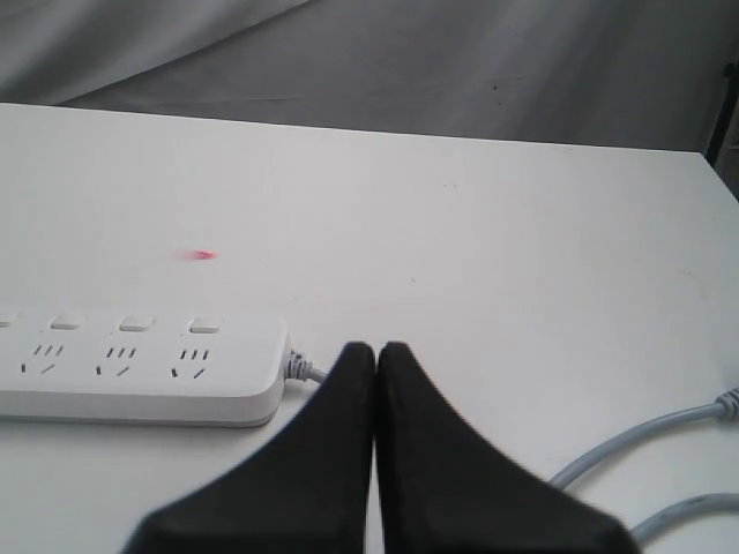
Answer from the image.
### Can you see whether the surface at (558, 463) or the surface at (262, 154) is farther from the camera?
a: the surface at (558, 463) b: the surface at (262, 154)
b: the surface at (262, 154)

### depth of the surface at (95, 374)
a: 25.3 inches b: 12.3 inches
b: 12.3 inches

### From the surface at (588, 44), how far is the surface at (695, 227)?
a: 27.3 inches b: 41.9 inches
a: 27.3 inches

### Which is the far one, the surface at (23, 73) or the surface at (567, 298)?
a: the surface at (567, 298) b: the surface at (23, 73)
b: the surface at (23, 73)

### Tell me the distance between the camera and the surface at (695, 227).
a: 20.1 inches b: 30.1 inches
a: 20.1 inches

### Please report the distance between the lens and the surface at (588, 44).
a: 150.8 inches b: 42.6 inches c: 80.2 inches
b: 42.6 inches

